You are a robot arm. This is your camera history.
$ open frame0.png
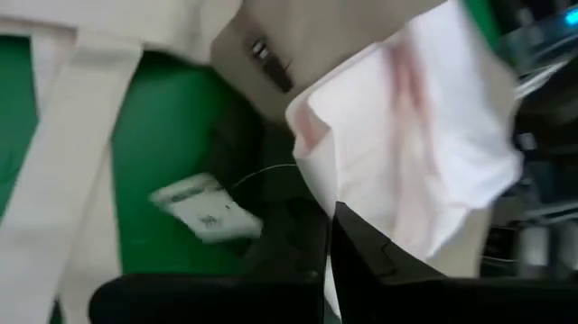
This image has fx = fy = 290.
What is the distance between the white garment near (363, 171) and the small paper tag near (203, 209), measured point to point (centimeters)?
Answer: around 8.6 centimetres
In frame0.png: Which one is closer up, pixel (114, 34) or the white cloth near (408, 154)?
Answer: pixel (114, 34)
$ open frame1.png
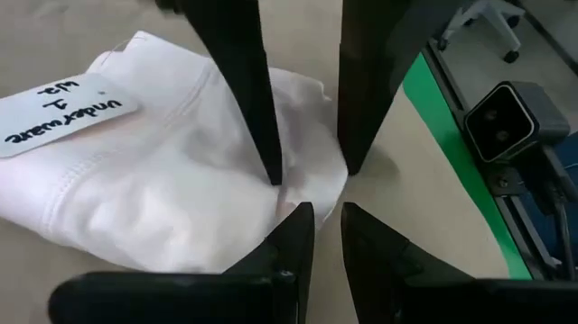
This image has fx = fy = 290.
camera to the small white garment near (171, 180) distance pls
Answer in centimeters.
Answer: around 11.1 centimetres
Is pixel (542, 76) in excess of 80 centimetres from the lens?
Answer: yes
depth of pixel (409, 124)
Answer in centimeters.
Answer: around 18.2 centimetres
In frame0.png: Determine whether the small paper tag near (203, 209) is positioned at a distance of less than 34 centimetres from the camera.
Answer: yes
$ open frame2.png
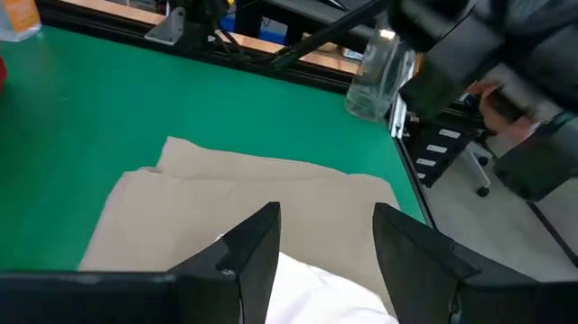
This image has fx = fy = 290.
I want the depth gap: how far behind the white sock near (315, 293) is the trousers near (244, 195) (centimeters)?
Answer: around 6.8 centimetres
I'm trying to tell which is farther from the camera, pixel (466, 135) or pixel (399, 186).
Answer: pixel (466, 135)
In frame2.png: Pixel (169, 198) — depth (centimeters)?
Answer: around 23.2 centimetres
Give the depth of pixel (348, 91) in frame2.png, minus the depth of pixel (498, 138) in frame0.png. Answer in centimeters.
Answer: 32.8 centimetres
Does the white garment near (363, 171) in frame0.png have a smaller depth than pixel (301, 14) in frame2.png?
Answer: yes
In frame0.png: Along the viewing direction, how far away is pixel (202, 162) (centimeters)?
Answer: around 16.3 centimetres
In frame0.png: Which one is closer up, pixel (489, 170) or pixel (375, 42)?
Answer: pixel (375, 42)
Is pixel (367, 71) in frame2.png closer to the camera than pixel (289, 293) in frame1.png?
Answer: no
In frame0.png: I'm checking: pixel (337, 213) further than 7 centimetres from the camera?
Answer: yes
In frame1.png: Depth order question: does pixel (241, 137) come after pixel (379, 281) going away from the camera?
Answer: yes
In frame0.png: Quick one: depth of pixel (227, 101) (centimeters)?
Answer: around 17.6 centimetres
